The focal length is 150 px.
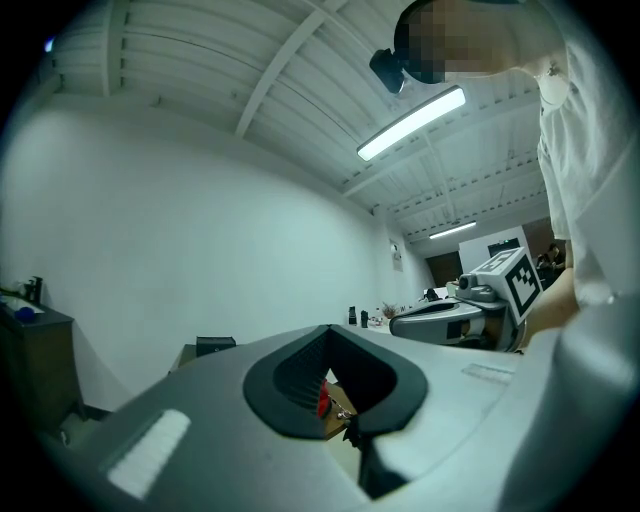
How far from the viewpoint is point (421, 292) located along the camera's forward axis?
4138 millimetres

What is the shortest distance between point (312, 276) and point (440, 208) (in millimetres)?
3252

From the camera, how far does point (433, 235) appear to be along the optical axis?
3239mm

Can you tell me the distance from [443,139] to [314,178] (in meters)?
1.658

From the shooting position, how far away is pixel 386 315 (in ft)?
5.274

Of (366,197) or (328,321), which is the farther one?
(366,197)

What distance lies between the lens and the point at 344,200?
7.480 feet

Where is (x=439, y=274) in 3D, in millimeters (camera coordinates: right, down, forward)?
(4569, 756, 4988)

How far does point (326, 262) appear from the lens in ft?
5.660

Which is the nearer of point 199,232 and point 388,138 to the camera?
point 199,232

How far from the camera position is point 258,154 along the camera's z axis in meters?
1.379

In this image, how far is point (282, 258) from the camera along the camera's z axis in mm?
1358

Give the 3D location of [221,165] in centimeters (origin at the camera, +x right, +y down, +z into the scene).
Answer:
(-90.4, -80.9, 109.6)

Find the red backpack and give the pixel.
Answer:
(322, 403)

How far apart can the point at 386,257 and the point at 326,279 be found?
1336mm

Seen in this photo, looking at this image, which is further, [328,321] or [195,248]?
[328,321]

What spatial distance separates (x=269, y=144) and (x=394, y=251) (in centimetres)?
256.3

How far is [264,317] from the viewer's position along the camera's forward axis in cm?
112.4
